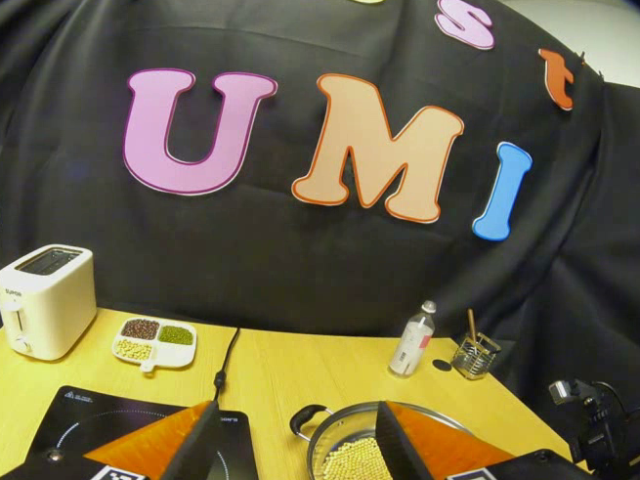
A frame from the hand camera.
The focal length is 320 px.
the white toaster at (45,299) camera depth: 32.5 cm
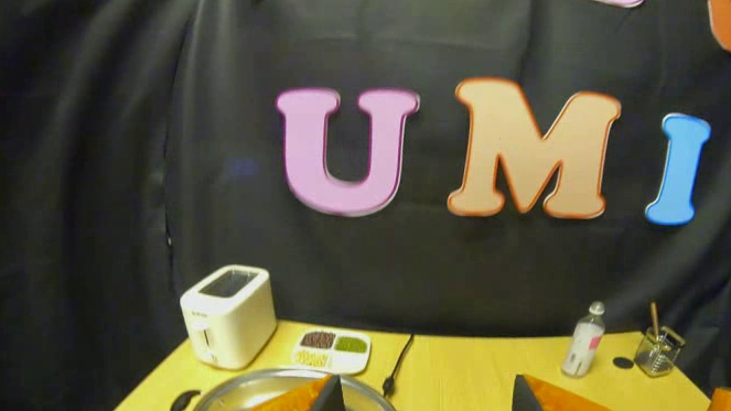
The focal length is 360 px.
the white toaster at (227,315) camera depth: 56.6 cm
